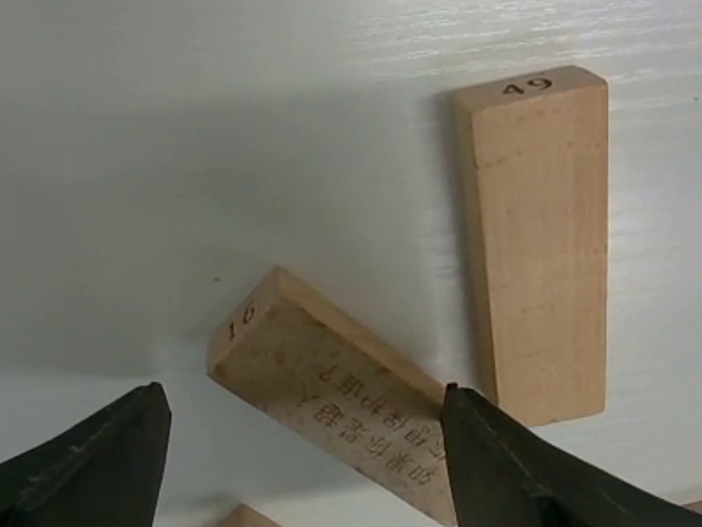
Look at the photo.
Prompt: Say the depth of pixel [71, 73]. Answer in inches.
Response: 4.9in.

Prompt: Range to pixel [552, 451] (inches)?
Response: 4.0in.

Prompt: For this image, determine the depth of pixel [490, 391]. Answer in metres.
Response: 0.157m.

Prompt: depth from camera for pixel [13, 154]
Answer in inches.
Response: 5.2in.

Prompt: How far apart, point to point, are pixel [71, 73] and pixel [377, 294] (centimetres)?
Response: 7.4cm.

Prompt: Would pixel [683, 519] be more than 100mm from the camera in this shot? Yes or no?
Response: No.

